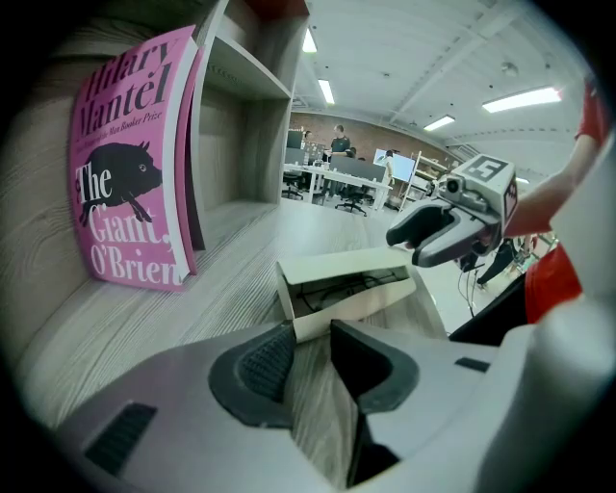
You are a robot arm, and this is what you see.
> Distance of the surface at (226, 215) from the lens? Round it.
I'd say 11 inches.
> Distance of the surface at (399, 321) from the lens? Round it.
I'd say 5 inches.
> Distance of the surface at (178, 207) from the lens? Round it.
I'd say 4 inches.
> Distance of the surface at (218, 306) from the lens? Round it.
I'd say 5 inches.
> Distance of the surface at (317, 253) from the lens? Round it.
I'd say 9 inches.
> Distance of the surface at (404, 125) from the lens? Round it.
I'd say 114 inches.
